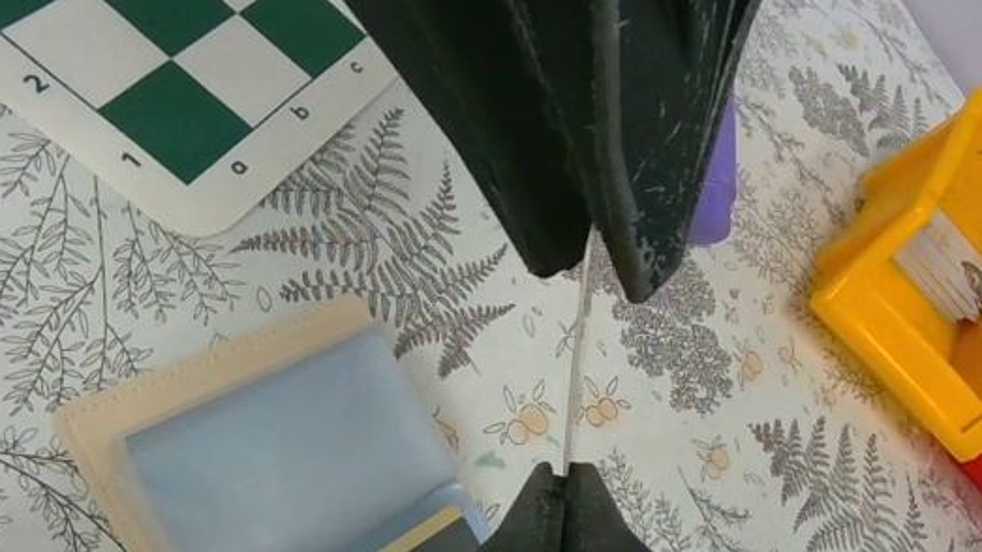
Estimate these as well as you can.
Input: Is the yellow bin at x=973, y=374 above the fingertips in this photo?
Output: Yes.
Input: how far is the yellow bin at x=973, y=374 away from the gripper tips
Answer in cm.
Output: 37.4 cm.
